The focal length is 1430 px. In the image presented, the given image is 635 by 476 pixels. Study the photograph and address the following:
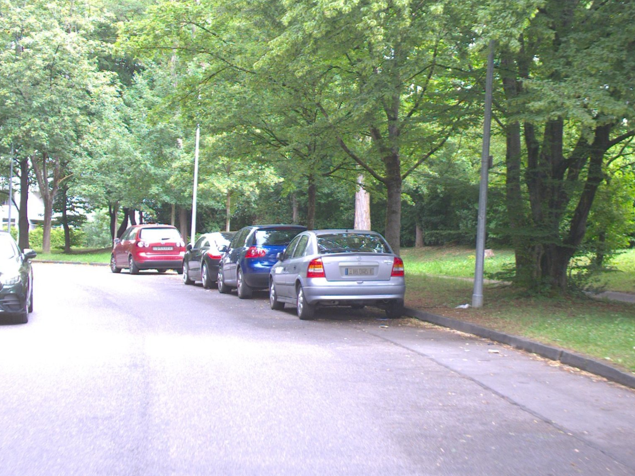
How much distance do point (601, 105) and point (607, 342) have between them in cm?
342

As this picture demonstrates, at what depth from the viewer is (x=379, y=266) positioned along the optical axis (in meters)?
22.3

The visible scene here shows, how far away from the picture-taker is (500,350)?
17175 millimetres

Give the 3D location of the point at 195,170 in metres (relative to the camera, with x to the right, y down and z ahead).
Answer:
(-4.74, -2.60, 55.46)

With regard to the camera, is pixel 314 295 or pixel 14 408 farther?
pixel 314 295

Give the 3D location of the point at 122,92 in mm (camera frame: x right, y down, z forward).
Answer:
(-9311, -6905, 68503)

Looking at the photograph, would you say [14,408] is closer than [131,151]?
Yes

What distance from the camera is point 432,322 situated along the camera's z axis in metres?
22.1

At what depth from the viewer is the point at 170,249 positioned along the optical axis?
43.9 meters

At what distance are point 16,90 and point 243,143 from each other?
29.6 metres

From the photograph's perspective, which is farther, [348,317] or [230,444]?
[348,317]

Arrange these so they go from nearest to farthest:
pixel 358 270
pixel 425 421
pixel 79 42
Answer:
pixel 425 421 < pixel 358 270 < pixel 79 42

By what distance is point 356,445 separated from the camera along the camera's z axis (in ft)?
32.4

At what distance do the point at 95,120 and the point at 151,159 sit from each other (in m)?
13.7

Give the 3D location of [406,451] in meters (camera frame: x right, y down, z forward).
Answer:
(0.59, 1.42, 9.56)

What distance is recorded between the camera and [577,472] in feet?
29.0

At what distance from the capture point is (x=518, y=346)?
17.5 metres

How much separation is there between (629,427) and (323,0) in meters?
9.95

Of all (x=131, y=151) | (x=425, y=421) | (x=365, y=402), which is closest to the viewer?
(x=425, y=421)

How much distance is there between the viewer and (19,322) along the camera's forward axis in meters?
22.0

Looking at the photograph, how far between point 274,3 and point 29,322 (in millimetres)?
6182

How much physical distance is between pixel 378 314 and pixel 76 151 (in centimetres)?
4644

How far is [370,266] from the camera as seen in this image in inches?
874
